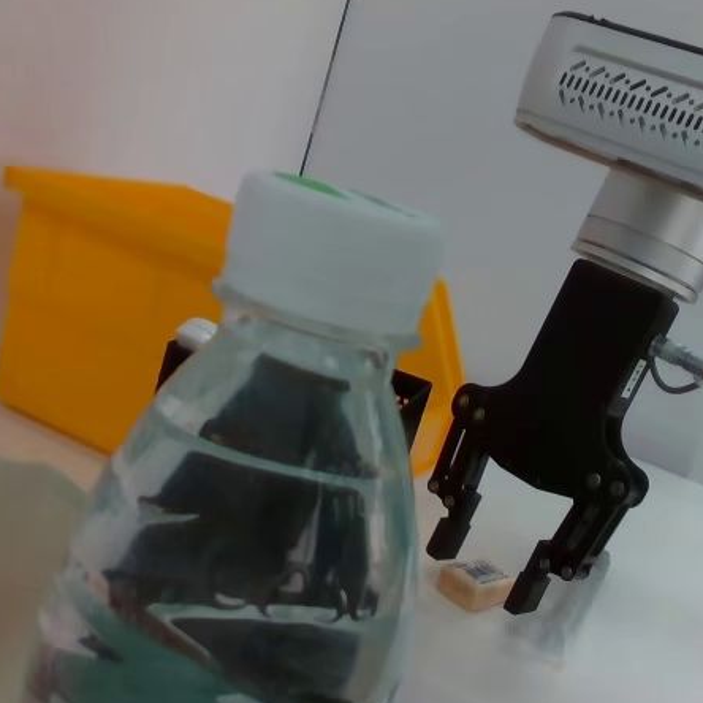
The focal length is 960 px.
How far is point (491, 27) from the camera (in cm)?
79.6
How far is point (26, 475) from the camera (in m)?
0.317
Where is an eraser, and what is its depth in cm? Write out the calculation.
Position in the image: (472, 583)
Edges: (442, 565), (503, 602)
Size in the image = √((503 - 442)² + (602 - 565)²) = 71 px
Physical size ≈ 3.3 cm
Distance from the camera = focal length · physical size / size in the image = 960 · 3.3 / 71 = 44.6 cm
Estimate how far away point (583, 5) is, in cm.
77.1
